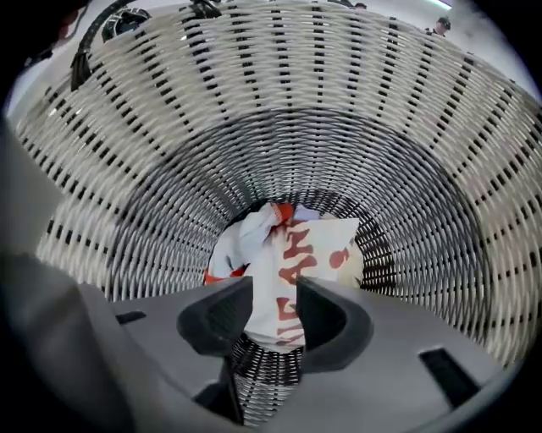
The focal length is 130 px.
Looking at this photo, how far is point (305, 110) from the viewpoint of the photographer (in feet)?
0.429

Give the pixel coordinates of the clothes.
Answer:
(284, 254)

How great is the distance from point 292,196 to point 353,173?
0.122m

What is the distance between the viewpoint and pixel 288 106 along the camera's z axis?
0.418 ft

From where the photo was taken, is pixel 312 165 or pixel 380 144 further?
pixel 312 165

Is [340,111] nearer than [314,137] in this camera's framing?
Yes

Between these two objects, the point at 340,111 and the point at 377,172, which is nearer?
the point at 340,111

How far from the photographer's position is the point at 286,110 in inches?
5.17

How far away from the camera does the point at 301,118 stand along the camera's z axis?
142 millimetres

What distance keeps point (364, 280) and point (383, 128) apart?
25.6 cm

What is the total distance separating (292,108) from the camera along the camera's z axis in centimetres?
12.9

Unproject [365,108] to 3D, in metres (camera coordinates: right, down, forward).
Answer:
(0.109, -0.130, 0.110)

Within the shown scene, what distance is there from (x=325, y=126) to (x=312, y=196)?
13.8cm

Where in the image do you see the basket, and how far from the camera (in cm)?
(339,101), 11.6 cm

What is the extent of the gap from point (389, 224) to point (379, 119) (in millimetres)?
160

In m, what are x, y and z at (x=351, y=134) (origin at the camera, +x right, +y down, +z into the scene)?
(0.106, -0.113, 0.148)

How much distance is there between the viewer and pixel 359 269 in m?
0.207

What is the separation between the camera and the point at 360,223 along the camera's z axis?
0.760 feet

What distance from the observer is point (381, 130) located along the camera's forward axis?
0.120 metres
